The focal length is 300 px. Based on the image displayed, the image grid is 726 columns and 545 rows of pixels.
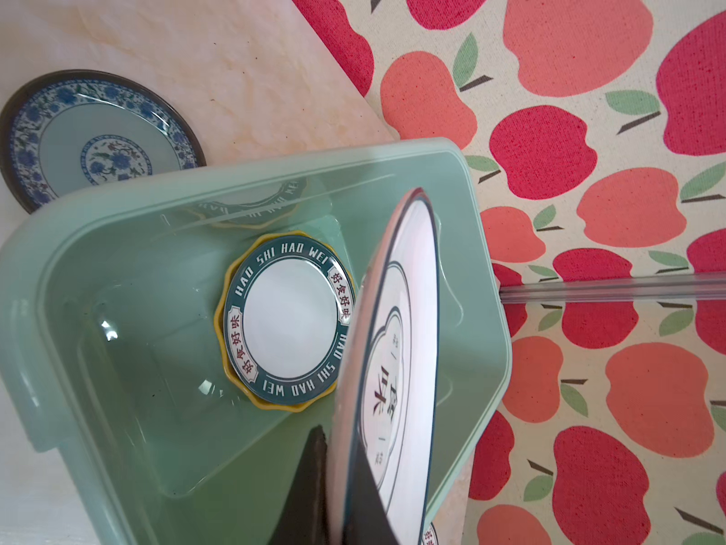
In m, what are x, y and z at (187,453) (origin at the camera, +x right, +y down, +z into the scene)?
(-0.171, 0.164, 0.282)

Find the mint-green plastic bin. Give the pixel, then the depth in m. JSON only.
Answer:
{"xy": [15, 283], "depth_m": 0.088}

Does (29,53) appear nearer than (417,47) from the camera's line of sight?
Yes

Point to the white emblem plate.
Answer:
[398, 353]

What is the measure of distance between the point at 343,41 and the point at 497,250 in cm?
54.2

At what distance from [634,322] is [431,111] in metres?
0.58

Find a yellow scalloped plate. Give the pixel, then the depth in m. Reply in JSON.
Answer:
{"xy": [228, 373], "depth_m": 0.290}

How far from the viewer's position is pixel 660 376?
622mm

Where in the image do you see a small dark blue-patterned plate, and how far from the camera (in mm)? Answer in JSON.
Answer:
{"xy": [91, 136], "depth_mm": 246}

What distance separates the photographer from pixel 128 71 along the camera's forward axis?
0.27m

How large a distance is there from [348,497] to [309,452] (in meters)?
0.02

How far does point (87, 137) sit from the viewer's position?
24.4 centimetres

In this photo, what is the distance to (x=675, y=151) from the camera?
1.601 feet

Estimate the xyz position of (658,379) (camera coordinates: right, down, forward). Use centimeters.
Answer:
(53.5, 18.2, 62.2)

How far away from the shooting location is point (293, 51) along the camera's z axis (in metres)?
0.42

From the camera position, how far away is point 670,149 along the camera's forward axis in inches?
19.20

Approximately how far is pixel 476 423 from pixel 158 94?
0.44m

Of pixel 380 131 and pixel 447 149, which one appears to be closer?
pixel 447 149

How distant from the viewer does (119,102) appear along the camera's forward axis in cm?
26.1

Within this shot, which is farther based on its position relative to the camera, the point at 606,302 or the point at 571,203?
the point at 606,302

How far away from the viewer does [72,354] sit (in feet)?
0.37
